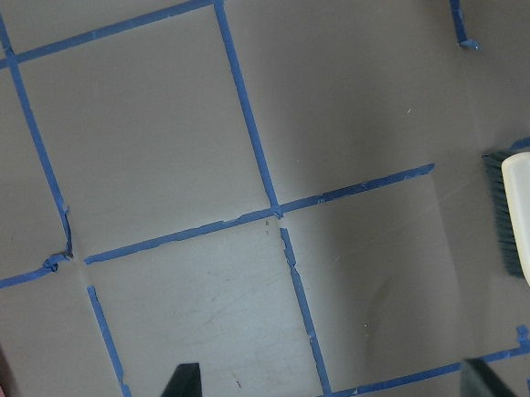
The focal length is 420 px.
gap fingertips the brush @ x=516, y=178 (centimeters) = 34.8
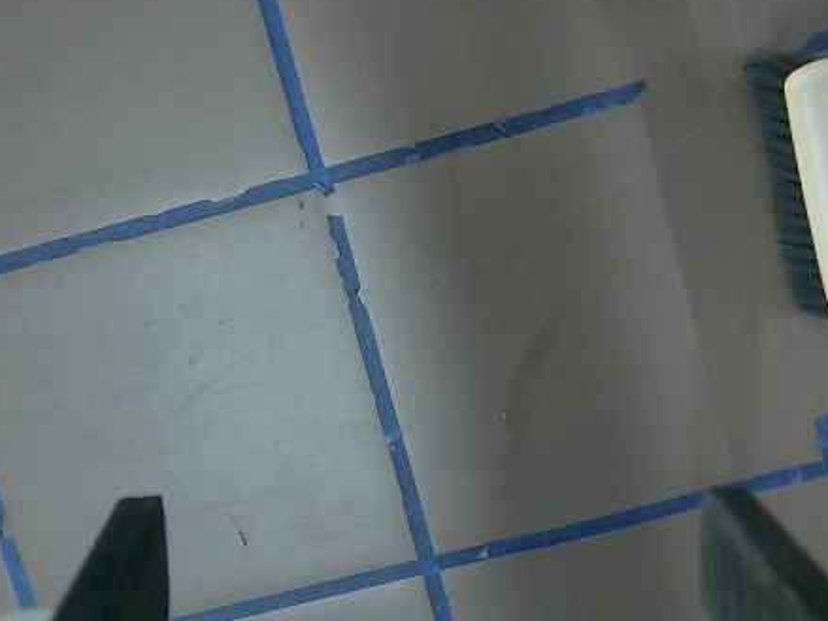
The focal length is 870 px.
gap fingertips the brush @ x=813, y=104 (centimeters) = 34.7
